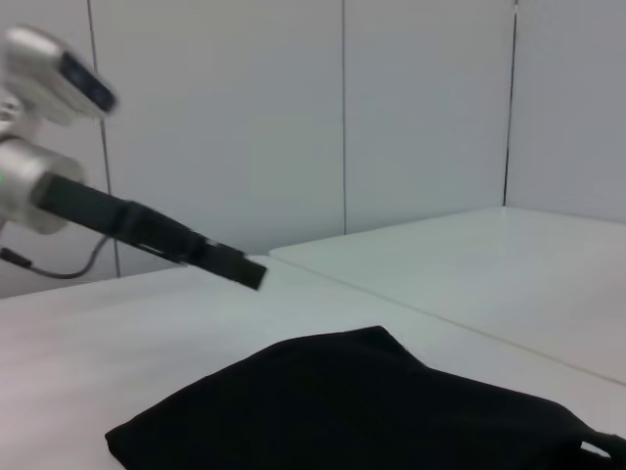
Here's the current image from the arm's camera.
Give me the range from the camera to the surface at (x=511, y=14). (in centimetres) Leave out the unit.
114.6
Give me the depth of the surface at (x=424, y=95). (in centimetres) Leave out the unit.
109.0
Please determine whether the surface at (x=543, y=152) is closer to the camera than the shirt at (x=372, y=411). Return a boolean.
false
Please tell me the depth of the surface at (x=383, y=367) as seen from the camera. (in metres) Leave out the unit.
0.511
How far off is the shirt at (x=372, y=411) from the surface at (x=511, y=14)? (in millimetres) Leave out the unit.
957
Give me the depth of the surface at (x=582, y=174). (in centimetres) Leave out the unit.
109.4
